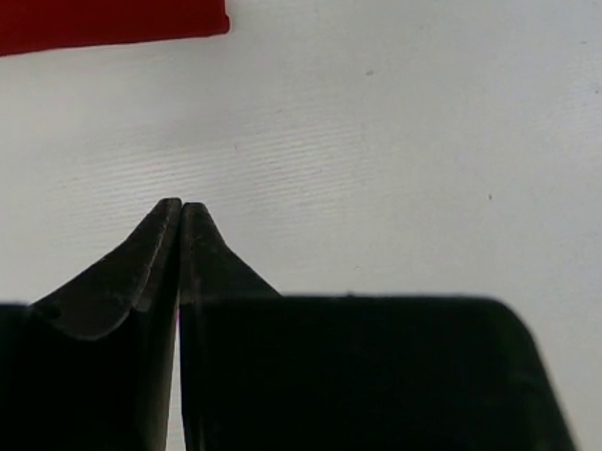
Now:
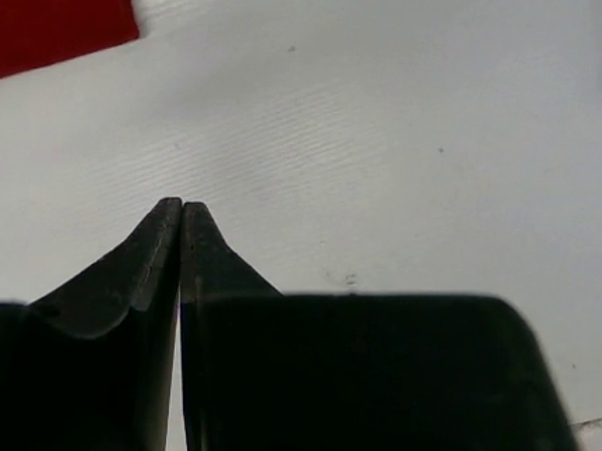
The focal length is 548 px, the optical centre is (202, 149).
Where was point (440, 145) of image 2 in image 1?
[490, 192]
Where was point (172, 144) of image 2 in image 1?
[232, 145]
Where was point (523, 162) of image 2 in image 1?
[564, 222]
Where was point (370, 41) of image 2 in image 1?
[446, 79]
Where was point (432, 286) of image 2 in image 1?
hidden
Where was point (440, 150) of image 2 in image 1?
[490, 196]
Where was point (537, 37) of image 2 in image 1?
out of view
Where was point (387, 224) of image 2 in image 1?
[424, 260]
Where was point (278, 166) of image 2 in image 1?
[331, 185]
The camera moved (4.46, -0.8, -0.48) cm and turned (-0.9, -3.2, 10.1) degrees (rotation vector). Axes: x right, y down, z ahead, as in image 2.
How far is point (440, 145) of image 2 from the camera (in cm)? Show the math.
In image 1: (490, 192)
Lens distortion: small
Without the rotation = (490, 192) rotated by (0.9, 3.2, -10.1) degrees = (532, 129)
Disparity in x = 532 - 440 = 92 px
Pixels from centre = 532 - 202 = 330 px
Depth = (focal length * move right - pixels from centre * move ahead) / disparity = (548 * 4.46 - 330 * (-0.48)) / 92 = (2444.08 - (-158.4)) / 92 = 2602.48 / 92 = 28.3 cm
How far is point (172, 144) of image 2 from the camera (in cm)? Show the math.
In image 1: (232, 145)
Lens distortion: small
Without the rotation = (232, 145) rotated by (0.9, 3.2, -10.1) degrees = (261, 128)
Disparity in x = 261 - 172 = 89 px
Pixels from centre = 261 - 202 = 59 px
Depth = (focal length * move right - pixels from centre * move ahead) / disparity = (548 * 4.46 - 59 * (-0.48)) / 89 = (2444.08 - (-28.32)) / 89 = 2472.4 / 89 = 27.8 cm
